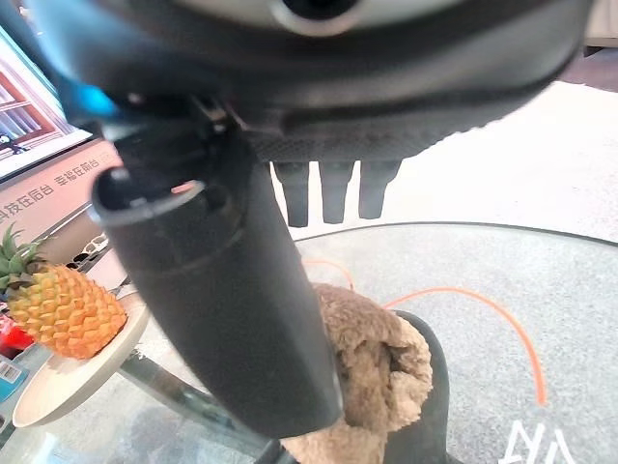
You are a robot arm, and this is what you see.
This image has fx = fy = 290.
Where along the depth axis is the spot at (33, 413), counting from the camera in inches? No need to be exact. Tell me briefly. Looks like 12 inches.
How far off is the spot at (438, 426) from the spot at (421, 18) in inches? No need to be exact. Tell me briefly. Roughly 5 inches in a straight line.
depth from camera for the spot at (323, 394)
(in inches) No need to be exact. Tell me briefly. Roughly 3 inches from the viewpoint.
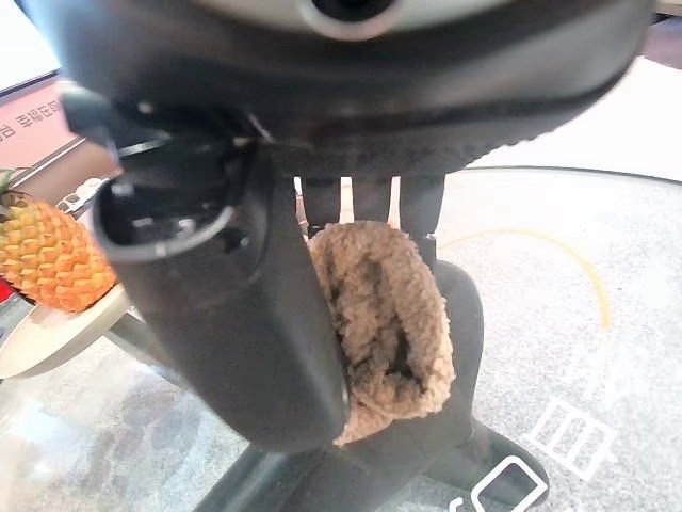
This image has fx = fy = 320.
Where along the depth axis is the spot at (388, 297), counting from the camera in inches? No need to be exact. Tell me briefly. Looks like 3 inches.
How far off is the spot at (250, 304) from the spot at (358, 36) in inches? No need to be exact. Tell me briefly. Roughly 2 inches in a straight line.
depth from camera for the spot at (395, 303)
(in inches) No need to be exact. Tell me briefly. Roughly 3 inches from the viewpoint.
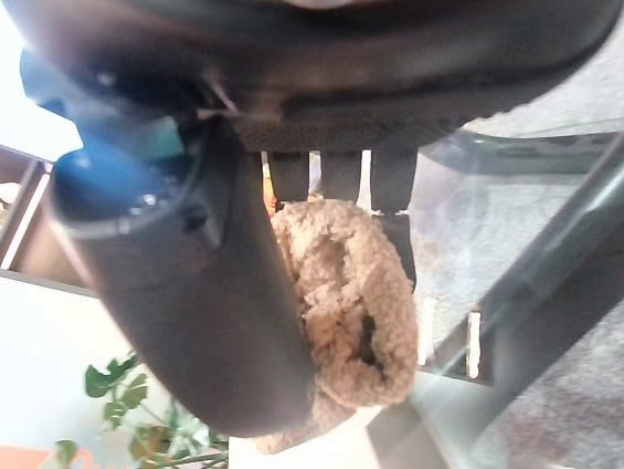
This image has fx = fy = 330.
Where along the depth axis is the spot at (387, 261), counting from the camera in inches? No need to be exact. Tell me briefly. Looks like 3 inches.
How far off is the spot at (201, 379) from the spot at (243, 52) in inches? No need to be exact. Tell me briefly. Roughly 3 inches in a straight line.
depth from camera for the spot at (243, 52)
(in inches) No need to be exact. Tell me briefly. Roughly 2 inches from the viewpoint.
